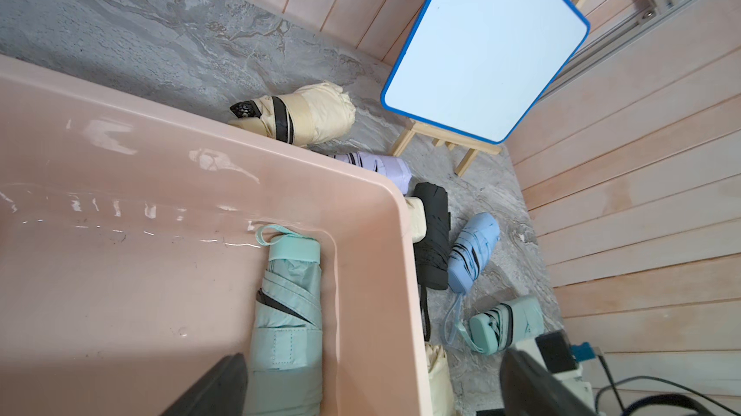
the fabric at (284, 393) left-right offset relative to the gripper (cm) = 7.3 to the left
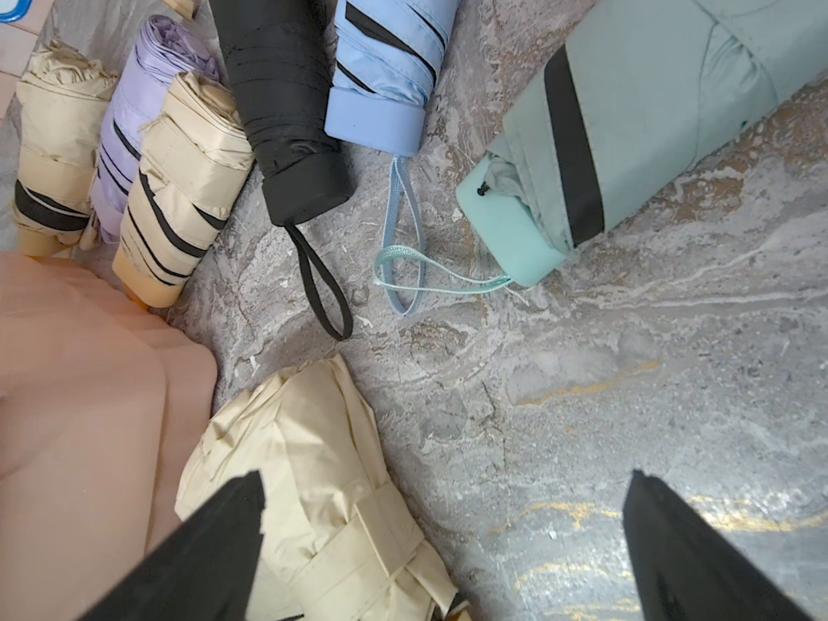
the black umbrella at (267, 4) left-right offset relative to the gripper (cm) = 10.2 to the left
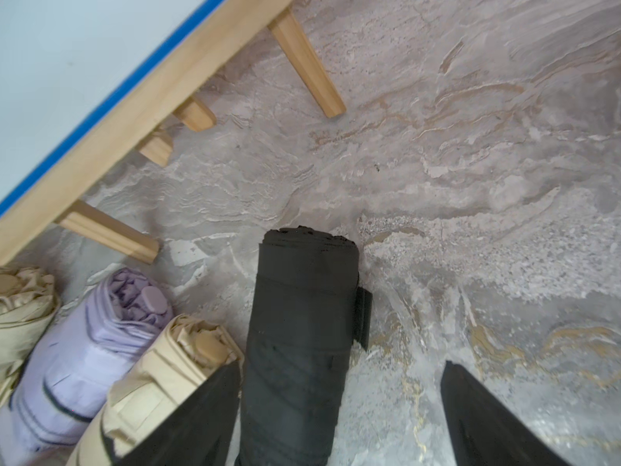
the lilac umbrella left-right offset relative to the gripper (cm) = 16.4 to the left
